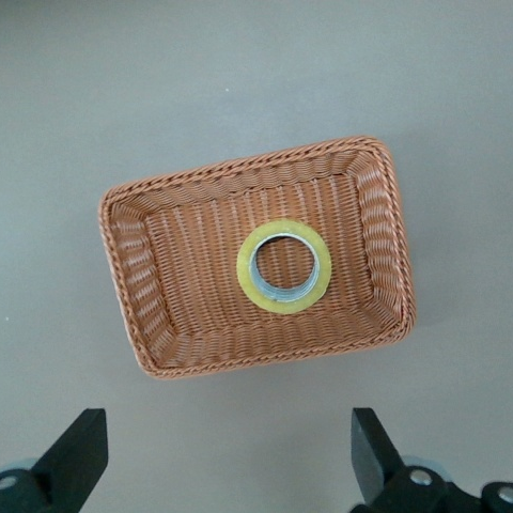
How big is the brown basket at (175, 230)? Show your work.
Actual span ≈ 33.8 cm
Edges: (116, 290), (404, 233)
Span in the image = √((404 − 116)² + (290 − 233)²) = 294 px
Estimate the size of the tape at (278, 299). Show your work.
Actual span ≈ 11.3 cm
Edges: (283, 219), (283, 313)
Span in the image = 313 − 219 = 94 px
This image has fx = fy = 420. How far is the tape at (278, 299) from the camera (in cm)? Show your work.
Distance from the camera = focal length × actual span ÷ span in the image = 420 × 11.3 ÷ 94 = 50.5 cm
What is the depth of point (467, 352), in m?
0.539
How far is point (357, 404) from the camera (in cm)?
55.4
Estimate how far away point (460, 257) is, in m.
0.521
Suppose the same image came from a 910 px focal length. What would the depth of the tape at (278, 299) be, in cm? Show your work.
Distance from the camera = focal length × actual span ÷ span in the image = 910 × 11.3 ÷ 94 = 109.4 cm
